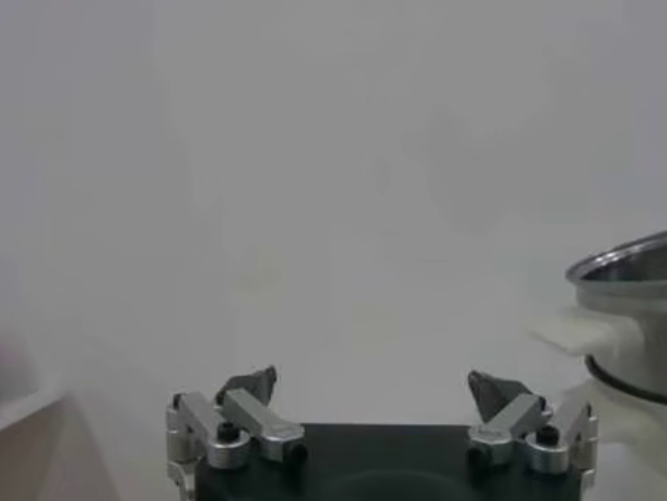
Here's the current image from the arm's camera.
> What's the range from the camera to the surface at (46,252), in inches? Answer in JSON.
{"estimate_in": 26.7}
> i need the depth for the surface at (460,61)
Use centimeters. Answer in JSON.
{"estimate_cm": 64.7}
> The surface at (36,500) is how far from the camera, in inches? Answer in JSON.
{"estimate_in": 27.8}
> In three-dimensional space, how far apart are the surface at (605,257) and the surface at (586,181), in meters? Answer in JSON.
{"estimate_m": 0.277}
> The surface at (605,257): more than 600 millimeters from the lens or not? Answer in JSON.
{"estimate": false}
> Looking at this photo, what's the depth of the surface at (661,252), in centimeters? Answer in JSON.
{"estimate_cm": 42.1}
